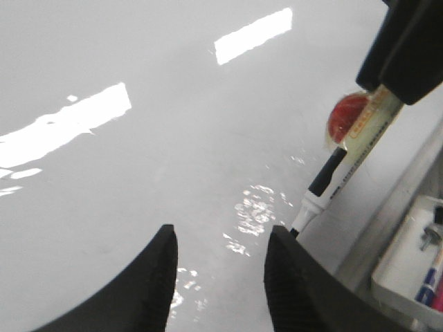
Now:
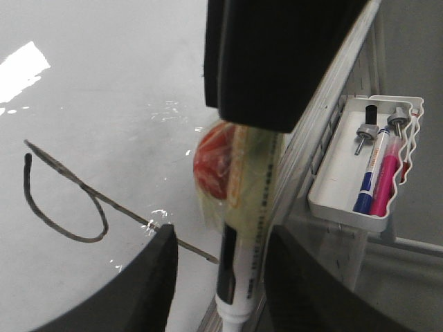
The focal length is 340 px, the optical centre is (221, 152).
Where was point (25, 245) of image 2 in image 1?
[182, 228]
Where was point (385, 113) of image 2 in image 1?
out of view
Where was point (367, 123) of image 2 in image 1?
[436, 222]
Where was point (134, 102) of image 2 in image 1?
[262, 149]
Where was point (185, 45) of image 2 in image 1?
[302, 117]
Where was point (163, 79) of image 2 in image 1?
[284, 138]
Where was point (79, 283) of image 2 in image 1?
[211, 267]
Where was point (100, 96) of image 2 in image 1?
[241, 139]
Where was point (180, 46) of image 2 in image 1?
[298, 117]
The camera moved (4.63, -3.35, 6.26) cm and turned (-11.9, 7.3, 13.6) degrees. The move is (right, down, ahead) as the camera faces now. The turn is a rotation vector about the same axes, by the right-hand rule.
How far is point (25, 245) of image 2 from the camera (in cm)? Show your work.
Match in image 1: (182, 228)
Lens distortion: small
Without the rotation = (182, 228) rotated by (11.9, -7.3, -13.6) degrees = (150, 170)
Parallax in x = 150 - 25 = 125 px
Pixels from centre = 150 - 221 = -71 px
Depth = (focal length * move right - pixels from centre * move ahead) / parallax = (340 * 4.63 - (-71) * 6.26) / 125 = (1574.2 - (-444.46)) / 125 = 2018.66 / 125 = 16.1 cm
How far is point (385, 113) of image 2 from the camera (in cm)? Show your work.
Match in image 1: out of view, so can't triangulate
Depth by eye ≈ 49.4 cm
